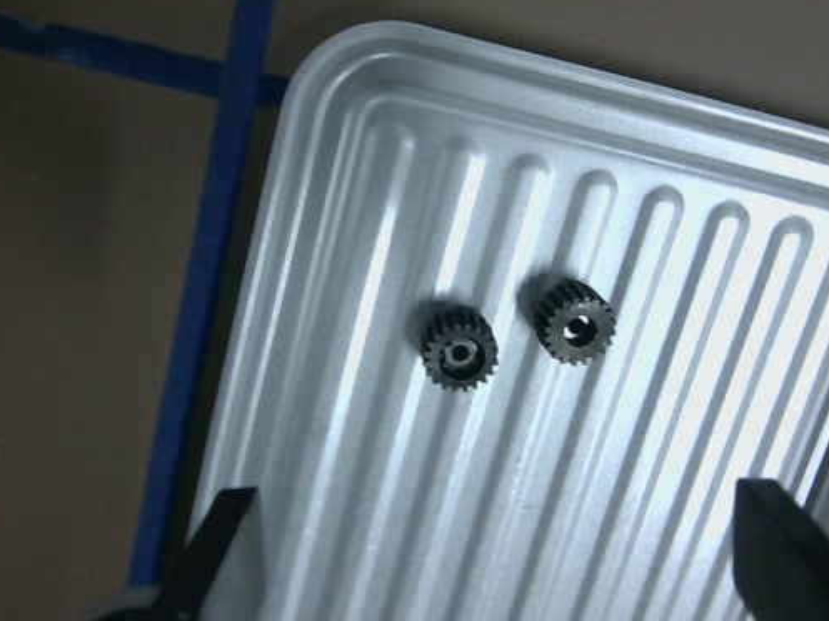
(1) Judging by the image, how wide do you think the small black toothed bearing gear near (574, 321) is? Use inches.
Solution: 0.9 inches
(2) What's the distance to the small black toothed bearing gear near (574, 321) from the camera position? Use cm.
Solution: 23.1 centimetres
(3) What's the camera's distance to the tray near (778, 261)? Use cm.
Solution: 23.6 centimetres
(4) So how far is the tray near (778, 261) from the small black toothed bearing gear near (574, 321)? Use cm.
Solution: 6.5 centimetres
